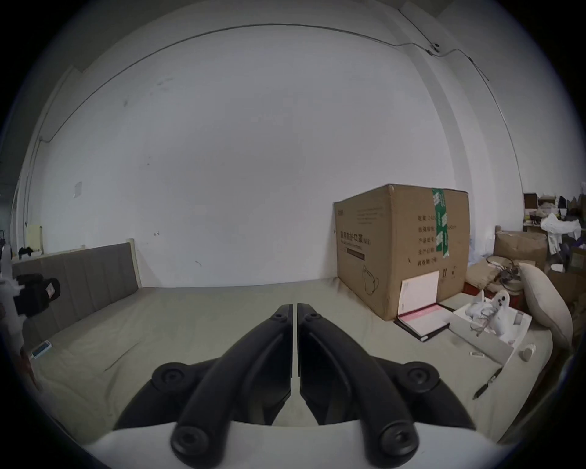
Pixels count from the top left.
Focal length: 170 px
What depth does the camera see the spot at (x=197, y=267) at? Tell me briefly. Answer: I'd say 41.1 inches.
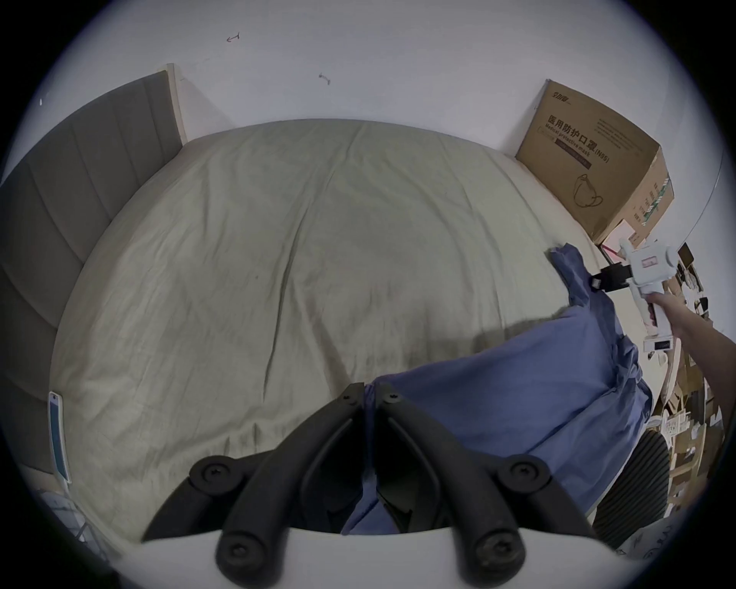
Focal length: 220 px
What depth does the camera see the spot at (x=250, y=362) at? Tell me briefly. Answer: I'd say 6.9 inches.
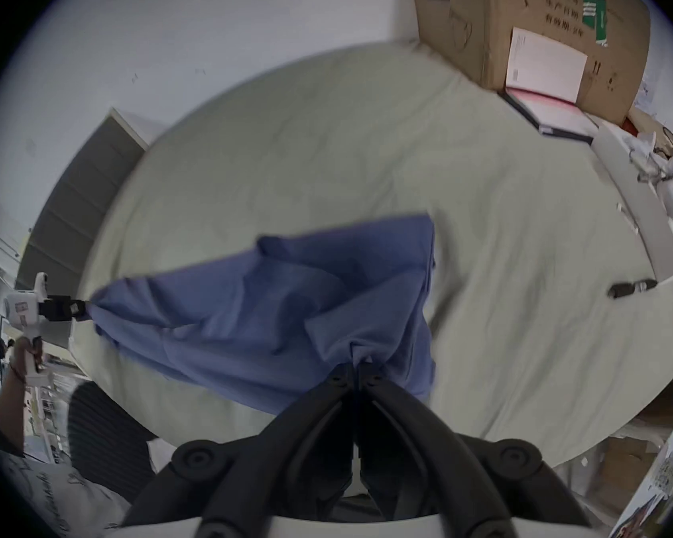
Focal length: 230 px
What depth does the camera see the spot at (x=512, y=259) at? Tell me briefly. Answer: I'd say 6.8 inches.
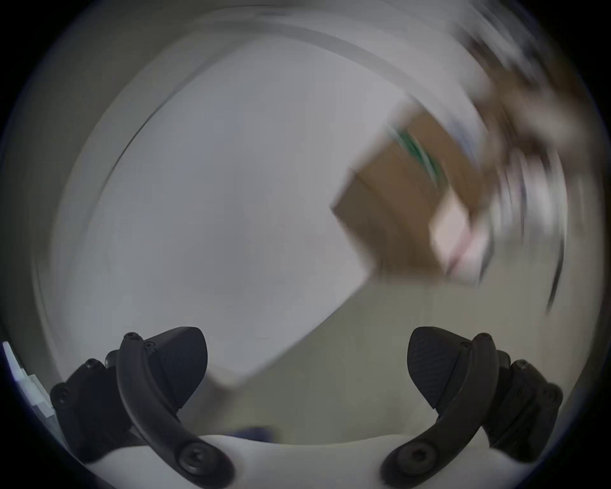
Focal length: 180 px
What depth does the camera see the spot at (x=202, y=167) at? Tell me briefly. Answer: I'd say 46.9 inches.
